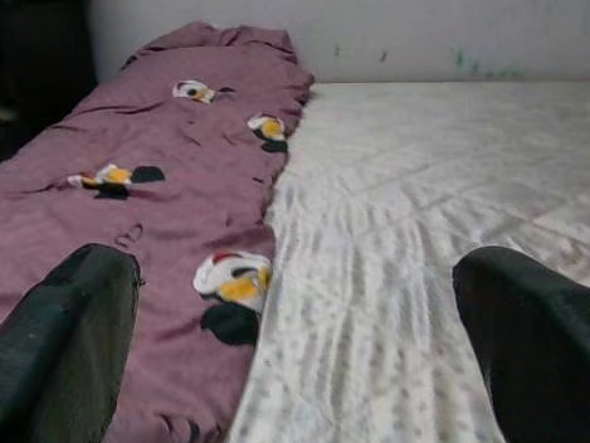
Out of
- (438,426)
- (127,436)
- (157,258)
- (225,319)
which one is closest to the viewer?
(127,436)

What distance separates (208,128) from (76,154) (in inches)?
8.67

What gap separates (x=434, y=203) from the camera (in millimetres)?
660

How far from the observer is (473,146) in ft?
2.771

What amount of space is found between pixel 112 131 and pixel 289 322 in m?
0.611

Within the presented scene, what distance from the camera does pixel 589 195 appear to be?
676mm

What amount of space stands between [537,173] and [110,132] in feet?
2.268

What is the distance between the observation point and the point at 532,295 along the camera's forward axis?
0.079 meters

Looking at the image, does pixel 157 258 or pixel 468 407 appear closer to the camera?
pixel 468 407

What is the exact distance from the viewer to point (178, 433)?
0.981ft

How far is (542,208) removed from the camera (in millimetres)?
643

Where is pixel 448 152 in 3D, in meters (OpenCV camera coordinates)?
(0.239, -0.107, 0.824)

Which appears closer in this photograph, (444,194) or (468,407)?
(468,407)

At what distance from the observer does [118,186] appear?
0.668m

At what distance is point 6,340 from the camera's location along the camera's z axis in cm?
6.1

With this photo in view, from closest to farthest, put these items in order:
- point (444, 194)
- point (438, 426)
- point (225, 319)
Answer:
point (438, 426)
point (225, 319)
point (444, 194)

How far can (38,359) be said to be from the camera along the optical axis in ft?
0.193

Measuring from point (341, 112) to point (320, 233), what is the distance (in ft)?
1.700

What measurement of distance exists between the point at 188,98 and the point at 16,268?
24.55 inches

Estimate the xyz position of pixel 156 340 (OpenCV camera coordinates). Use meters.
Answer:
(-0.108, 0.093, 0.394)

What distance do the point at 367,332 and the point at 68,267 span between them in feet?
1.227

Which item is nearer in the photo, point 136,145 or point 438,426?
point 438,426

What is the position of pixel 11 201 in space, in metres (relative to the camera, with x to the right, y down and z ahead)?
(-0.379, -0.026, 0.665)
